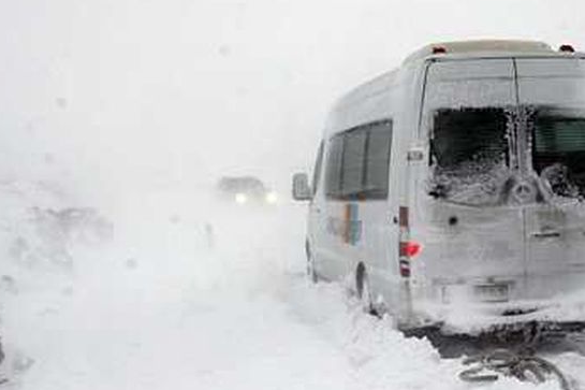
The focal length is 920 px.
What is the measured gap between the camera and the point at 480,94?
8.60 metres

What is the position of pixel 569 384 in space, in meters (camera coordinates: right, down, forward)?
(2.15, 1.47, 7.11)

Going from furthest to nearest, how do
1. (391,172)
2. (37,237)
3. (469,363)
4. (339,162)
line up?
(37,237) > (339,162) > (391,172) > (469,363)

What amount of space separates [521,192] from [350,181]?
3456mm

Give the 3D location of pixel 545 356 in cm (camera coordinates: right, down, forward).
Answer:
(236, 150, 855)

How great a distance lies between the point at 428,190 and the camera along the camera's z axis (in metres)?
8.51

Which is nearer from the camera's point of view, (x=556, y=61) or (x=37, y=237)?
(x=556, y=61)

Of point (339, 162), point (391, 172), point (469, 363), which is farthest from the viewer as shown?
point (339, 162)

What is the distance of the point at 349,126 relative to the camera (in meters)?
12.1

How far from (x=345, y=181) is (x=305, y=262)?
10.2 meters

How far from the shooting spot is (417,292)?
8602 millimetres

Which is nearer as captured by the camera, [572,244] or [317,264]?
[572,244]

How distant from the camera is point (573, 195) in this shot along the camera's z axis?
8475mm

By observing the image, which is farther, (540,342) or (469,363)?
(540,342)

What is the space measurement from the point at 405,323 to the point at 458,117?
2.02 meters

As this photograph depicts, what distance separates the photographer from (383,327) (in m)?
9.37

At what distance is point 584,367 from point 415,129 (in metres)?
2.61

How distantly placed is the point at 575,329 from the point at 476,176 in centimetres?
178

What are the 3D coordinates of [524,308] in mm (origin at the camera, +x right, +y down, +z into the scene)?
(2152, 1056, 8518)

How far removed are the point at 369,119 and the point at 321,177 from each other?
3400 millimetres

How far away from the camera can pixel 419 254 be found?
8.55m

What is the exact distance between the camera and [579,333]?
32.9ft

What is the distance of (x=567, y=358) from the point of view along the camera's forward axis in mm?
8239
